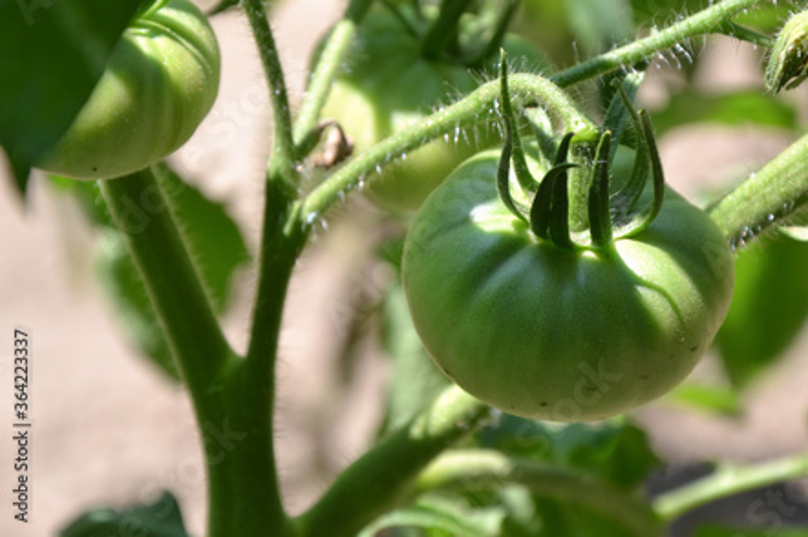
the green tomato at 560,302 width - 0.067 m
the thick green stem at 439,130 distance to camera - 0.404 m
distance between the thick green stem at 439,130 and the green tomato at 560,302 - 0.053 m
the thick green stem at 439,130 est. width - 0.005 m
